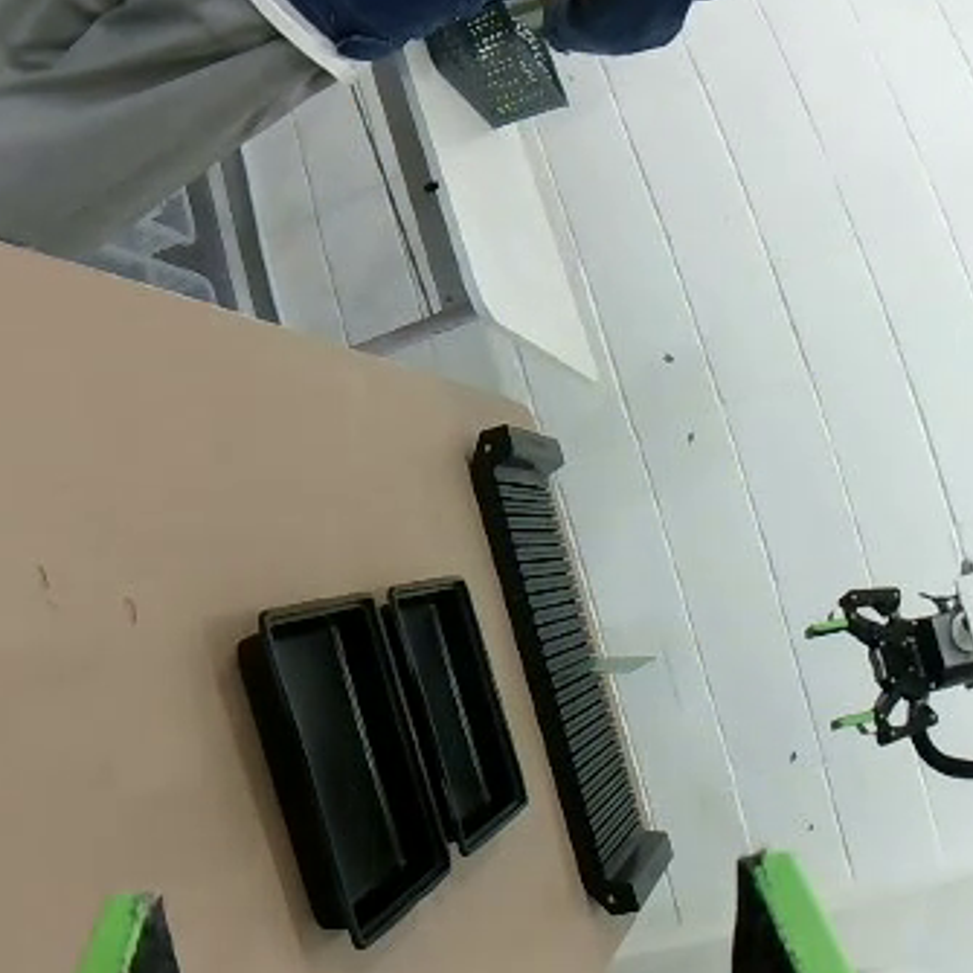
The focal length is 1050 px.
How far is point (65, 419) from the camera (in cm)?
47.8
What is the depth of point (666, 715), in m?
2.111
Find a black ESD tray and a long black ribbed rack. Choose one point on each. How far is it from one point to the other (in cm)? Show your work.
Black ESD tray: at (318, 666), depth ≈ 63.6 cm
Long black ribbed rack: at (620, 855), depth ≈ 100.8 cm
Difference across the image ≈ 32.5 cm
Depth difference = 100.8 - 63.6 = 37.2 cm
Straight-line distance = √(difference across the image² + depth difference²) = √(32.5² + 37.2²) = 49.4 cm
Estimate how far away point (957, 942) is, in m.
1.899
